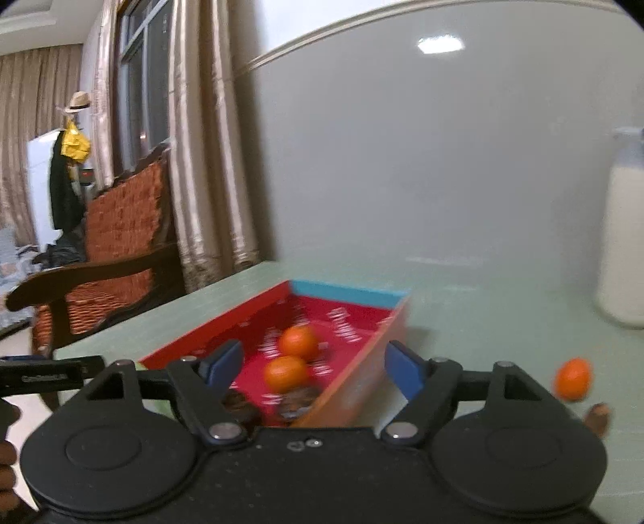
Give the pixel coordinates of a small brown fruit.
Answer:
(598, 415)

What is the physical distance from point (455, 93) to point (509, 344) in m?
0.41

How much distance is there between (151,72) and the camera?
1.17 m

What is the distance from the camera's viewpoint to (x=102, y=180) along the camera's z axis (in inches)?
62.60

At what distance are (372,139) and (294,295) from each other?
13.62 inches

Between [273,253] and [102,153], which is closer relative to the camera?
[273,253]

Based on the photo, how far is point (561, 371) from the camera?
185 mm

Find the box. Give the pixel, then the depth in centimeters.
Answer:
(350, 292), 35.5 centimeters

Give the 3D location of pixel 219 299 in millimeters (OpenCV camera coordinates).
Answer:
(-168, 45, 518)

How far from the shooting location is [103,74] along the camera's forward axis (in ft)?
4.35

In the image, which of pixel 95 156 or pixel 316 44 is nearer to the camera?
pixel 316 44

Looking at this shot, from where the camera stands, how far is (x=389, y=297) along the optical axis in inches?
12.79

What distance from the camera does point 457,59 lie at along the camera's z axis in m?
0.38

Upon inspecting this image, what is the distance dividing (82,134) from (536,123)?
2703 millimetres

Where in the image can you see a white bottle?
(624, 234)

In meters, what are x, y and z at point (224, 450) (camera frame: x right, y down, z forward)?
(-0.018, 0.035, 0.051)

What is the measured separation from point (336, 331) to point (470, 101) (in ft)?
1.42

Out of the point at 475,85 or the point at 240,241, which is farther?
the point at 240,241

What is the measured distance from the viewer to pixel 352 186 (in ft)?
1.94

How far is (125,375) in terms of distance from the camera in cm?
7.3
